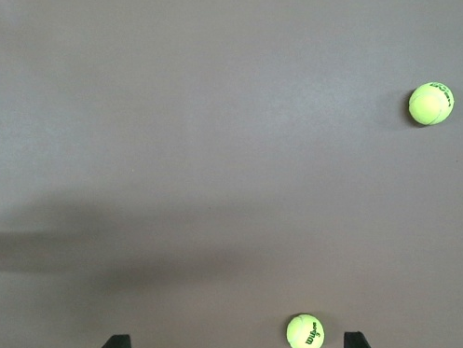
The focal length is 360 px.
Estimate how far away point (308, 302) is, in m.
0.690
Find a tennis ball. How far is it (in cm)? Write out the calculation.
Pixel: (432, 100)
Endpoints: (431, 82), (431, 124)
Span in pixels = 124 - 82 = 42 px
Physical span ~ 6.6 cm
Depth = focal length * physical span / span in pixels = 360 * 6.6 / 42 = 56.6 cm
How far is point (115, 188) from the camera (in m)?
0.661
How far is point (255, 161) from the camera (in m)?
0.648
